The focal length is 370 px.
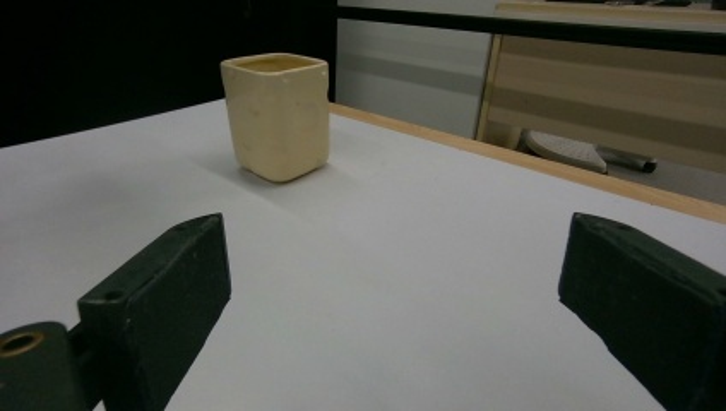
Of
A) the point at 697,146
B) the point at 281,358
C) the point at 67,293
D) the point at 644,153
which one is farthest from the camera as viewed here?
the point at 644,153

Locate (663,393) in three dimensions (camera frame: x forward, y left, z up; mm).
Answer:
(67, -55, -34)

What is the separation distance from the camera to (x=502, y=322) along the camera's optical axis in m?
0.229

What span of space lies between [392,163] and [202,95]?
929 mm

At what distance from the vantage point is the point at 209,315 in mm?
83

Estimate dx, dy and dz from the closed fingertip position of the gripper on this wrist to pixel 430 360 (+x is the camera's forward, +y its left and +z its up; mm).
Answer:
(92, -29, -77)

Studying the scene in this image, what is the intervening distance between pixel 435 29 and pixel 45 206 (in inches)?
56.92

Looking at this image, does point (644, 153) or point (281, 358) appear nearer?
point (281, 358)

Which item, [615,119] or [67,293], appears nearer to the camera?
[67,293]

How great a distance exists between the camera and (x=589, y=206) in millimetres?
351

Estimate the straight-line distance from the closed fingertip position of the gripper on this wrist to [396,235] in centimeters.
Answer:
19.4

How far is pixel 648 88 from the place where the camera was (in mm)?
1154

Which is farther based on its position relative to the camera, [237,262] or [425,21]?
[425,21]

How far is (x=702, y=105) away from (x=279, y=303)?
55.51 inches

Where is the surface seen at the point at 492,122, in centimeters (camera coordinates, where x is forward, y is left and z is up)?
(158.0, -55.9, 35.8)

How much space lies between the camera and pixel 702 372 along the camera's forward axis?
6.1 cm

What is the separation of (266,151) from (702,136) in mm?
1375

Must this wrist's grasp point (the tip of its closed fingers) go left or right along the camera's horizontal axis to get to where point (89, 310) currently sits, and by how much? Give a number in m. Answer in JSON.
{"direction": "left", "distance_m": 0.051}

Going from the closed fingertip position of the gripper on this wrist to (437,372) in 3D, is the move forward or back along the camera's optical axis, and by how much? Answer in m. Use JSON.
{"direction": "forward", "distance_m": 0.086}

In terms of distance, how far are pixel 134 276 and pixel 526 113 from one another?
5.112 ft

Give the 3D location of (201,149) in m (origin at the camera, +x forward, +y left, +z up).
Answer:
(0.446, 0.193, 0.068)

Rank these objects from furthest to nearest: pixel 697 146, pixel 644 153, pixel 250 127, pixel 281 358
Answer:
pixel 644 153, pixel 697 146, pixel 250 127, pixel 281 358

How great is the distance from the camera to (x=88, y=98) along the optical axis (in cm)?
88.7

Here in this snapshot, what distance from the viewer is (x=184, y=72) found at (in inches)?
41.82

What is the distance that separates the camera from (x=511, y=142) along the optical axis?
6.361 feet

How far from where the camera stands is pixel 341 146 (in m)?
0.463

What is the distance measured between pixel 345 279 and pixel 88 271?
18.0cm
